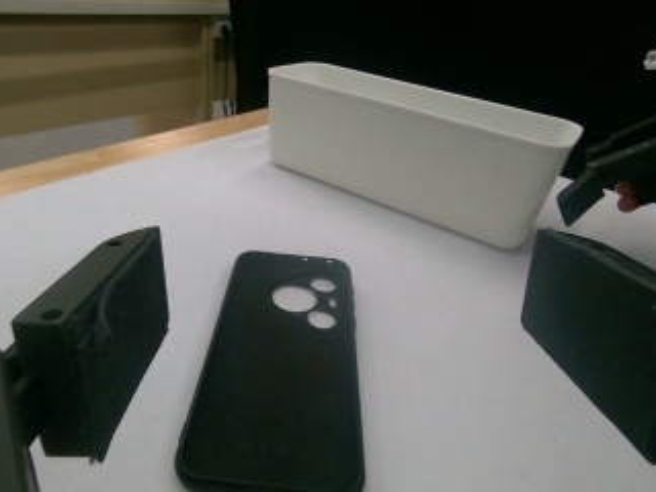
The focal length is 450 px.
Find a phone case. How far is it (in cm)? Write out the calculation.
Position in the image: (275, 386)
Edges: (201, 372), (357, 372)
Size in the image = 357 - 201 = 156 px
Actual size ≈ 8.1 cm
Depth = focal length · actual size / size in the image = 450 · 8.1 / 156 = 23.4 cm
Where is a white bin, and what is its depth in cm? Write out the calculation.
Position in the image: (419, 148)
Edges: (270, 121), (549, 187)
Size in the image = √((549 - 270)² + (187 - 121)²) = 287 px
Actual size ≈ 25.8 cm
Depth = focal length · actual size / size in the image = 450 · 25.8 / 287 = 40.5 cm
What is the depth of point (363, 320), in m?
0.279
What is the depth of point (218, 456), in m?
0.191
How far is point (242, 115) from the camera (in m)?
0.681
